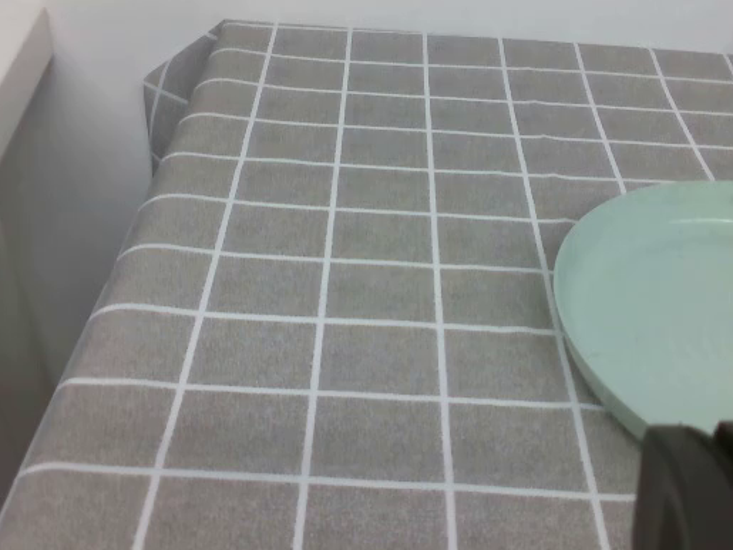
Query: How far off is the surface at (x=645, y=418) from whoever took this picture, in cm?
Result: 32.5 centimeters.
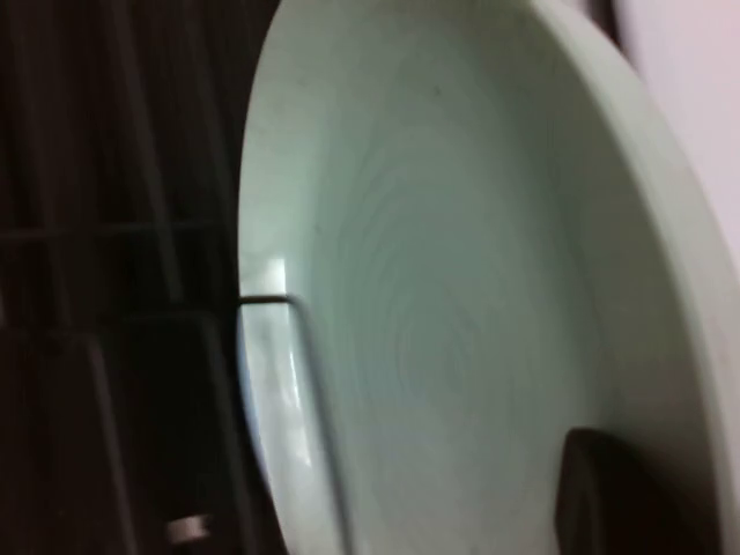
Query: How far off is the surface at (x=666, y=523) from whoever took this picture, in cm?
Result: 8.3 centimeters.
